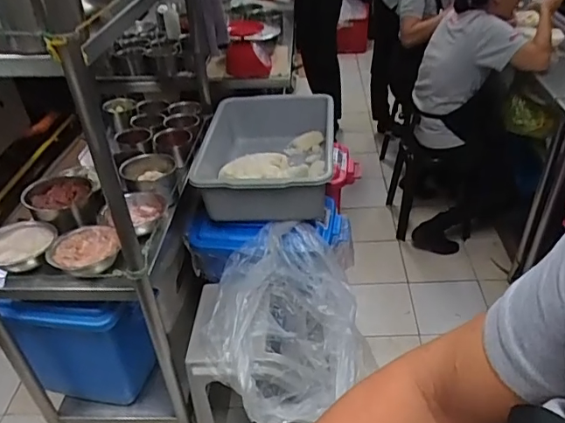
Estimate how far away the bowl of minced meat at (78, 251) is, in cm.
123.8
